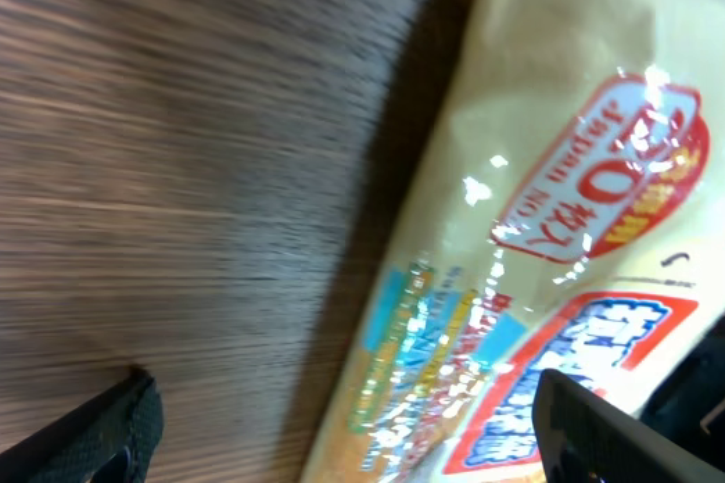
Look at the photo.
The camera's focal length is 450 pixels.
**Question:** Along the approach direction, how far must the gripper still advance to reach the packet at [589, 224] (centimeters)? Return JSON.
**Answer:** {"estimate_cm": 1.6}

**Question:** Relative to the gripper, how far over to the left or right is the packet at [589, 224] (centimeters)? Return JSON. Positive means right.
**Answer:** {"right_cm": 5.3}

